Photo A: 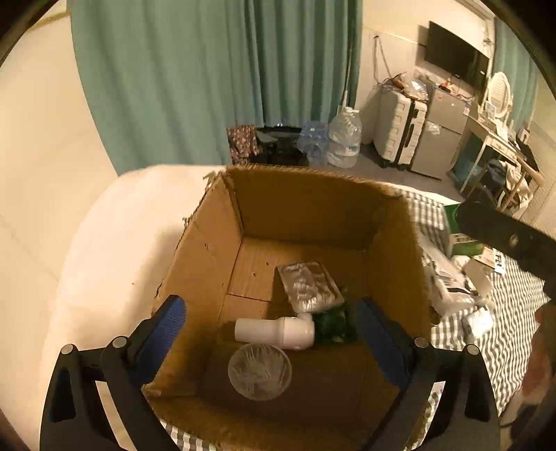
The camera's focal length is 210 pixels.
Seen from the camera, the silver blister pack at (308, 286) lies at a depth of 25 centimetres.
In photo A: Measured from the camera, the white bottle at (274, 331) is 21 centimetres away.
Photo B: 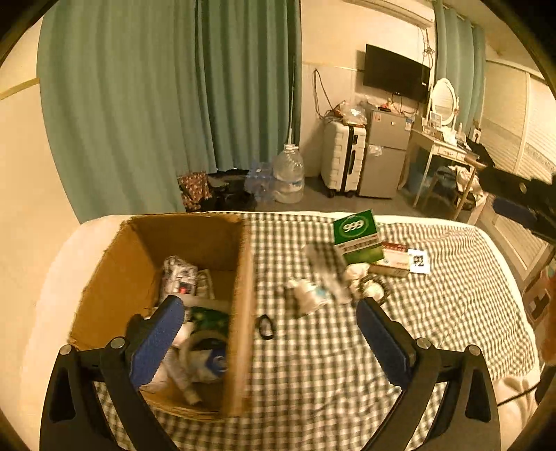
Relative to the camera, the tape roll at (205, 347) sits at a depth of 29 centimetres.
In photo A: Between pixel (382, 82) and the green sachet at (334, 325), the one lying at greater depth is pixel (382, 82).
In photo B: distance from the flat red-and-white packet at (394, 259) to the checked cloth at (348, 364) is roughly 24 centimetres
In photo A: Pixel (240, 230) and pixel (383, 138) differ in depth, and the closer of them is pixel (240, 230).
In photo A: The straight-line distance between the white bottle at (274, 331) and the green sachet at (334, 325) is 7 centimetres.
